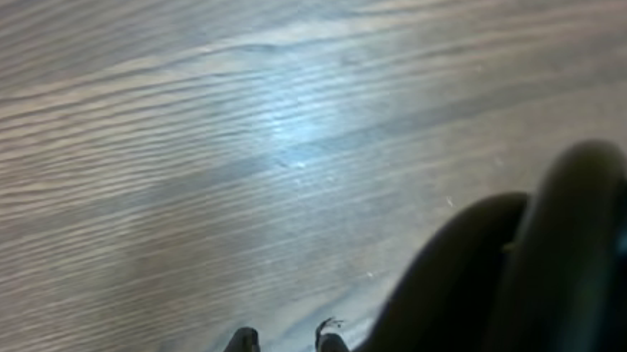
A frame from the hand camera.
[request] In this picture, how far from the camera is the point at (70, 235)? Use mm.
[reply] approximately 262 millimeters
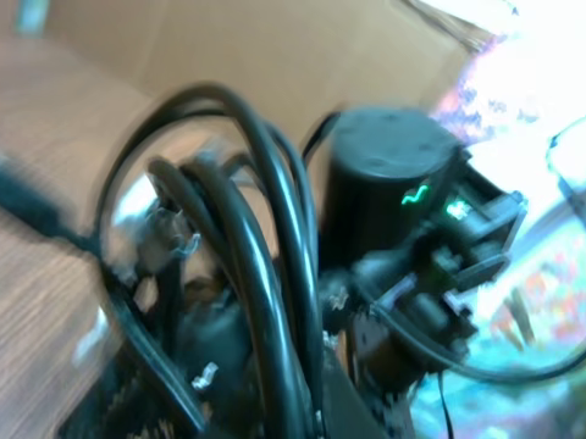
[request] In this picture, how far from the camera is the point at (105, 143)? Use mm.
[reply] approximately 640 millimeters
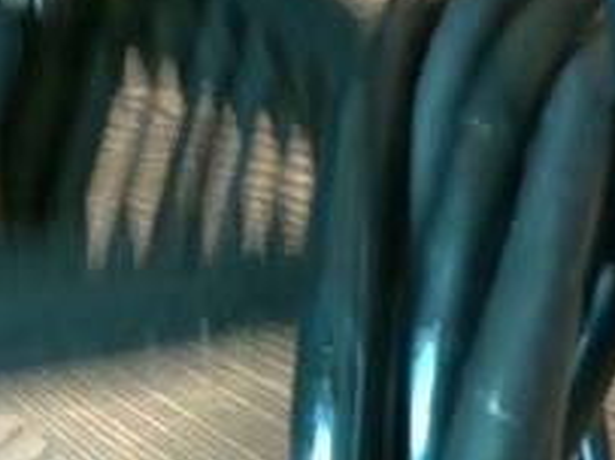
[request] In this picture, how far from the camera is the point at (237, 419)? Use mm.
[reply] approximately 334 millimeters
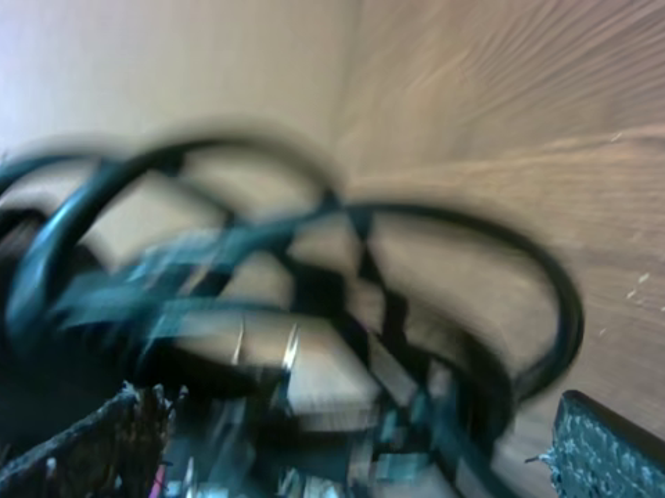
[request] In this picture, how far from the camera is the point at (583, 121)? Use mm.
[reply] approximately 284 millimeters
